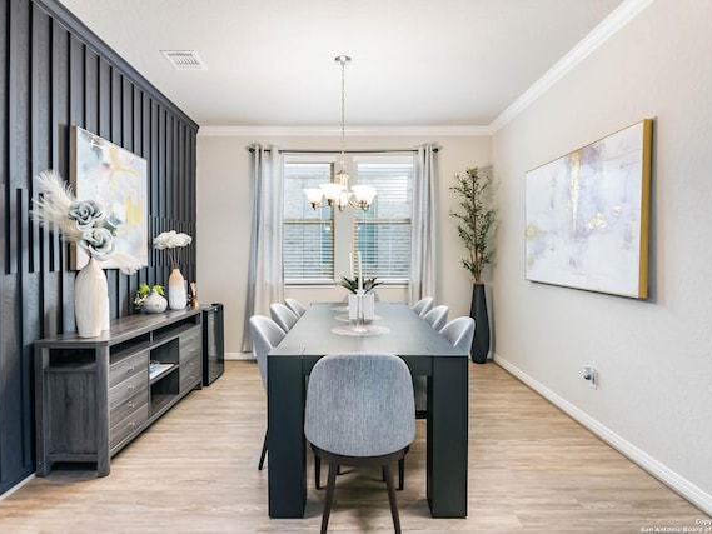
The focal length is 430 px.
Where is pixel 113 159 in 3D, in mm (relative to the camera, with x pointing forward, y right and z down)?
(3132, -1790, -792)

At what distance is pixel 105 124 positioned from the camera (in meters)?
3.09

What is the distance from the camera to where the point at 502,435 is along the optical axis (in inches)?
116

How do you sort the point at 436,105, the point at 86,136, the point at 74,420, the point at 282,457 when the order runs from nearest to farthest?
the point at 282,457, the point at 74,420, the point at 86,136, the point at 436,105

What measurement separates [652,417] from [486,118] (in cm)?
339

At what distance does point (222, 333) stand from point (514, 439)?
9.64 ft

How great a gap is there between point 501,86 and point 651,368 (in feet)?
8.56

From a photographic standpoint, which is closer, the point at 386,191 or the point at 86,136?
the point at 86,136

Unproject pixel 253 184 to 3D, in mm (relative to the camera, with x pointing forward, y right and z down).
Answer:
(4962, -1193, -957)

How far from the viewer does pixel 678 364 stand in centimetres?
223

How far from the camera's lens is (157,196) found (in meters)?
3.96

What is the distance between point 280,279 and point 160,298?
1.60 m

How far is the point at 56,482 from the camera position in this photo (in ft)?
7.56

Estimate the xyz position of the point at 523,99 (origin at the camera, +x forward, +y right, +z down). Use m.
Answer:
(4.07, 1.57, -1.58)

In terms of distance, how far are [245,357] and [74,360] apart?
8.56 feet

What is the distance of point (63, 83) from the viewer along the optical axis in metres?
2.62

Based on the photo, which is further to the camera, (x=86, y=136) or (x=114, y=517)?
(x=86, y=136)

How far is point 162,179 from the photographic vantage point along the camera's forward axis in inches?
160

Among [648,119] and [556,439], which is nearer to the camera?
[648,119]

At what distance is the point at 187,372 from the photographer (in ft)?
11.8

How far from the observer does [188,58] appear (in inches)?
126

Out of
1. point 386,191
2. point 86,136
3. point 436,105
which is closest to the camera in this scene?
point 86,136

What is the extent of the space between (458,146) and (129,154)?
3506 millimetres
